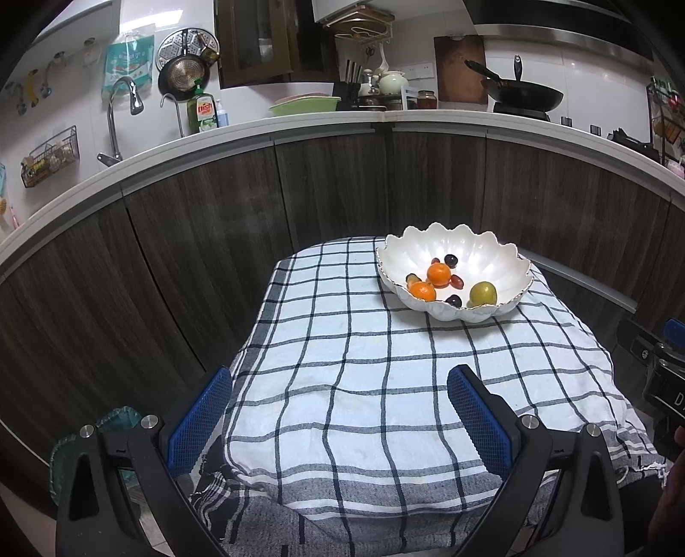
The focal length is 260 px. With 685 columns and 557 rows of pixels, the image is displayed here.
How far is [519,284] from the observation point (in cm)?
37.3

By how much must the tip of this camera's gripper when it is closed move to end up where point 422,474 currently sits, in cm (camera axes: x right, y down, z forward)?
(8.3, 14.6, 7.3)

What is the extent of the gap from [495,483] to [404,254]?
1.425 feet

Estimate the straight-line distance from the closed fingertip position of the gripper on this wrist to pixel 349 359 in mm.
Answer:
229

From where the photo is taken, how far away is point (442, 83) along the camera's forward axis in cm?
94.0

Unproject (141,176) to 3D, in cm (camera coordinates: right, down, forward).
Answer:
(-42.9, -24.9, 41.1)

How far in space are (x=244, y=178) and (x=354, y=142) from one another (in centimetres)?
39.6

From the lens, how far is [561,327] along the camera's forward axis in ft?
1.05

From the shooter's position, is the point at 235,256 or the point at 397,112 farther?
the point at 397,112

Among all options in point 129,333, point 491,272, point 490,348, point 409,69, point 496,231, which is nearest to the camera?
point 490,348

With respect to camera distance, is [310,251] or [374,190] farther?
[374,190]

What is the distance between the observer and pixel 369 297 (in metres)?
0.46

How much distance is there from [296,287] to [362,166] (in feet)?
1.82

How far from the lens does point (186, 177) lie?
487 mm

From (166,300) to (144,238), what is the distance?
0.17 metres

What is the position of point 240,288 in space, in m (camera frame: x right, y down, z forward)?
(-0.275, -0.008, 0.703)

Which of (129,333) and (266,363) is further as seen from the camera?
(129,333)

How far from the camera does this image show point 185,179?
1.602ft

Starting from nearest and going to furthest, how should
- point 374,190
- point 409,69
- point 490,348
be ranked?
point 490,348, point 374,190, point 409,69

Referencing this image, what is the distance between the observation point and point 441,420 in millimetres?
255

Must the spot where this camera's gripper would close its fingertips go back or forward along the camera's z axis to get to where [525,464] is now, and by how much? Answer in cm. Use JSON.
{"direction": "back", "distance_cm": 8.6}

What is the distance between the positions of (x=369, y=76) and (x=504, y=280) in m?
1.29

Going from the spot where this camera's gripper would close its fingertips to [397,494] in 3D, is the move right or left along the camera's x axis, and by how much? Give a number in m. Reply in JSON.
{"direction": "right", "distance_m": 0.056}

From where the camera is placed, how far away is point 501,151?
558mm

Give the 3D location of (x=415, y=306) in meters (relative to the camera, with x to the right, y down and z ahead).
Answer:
(0.111, 0.022, 0.374)

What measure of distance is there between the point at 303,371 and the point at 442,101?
139.2cm

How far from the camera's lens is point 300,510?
0.612 ft
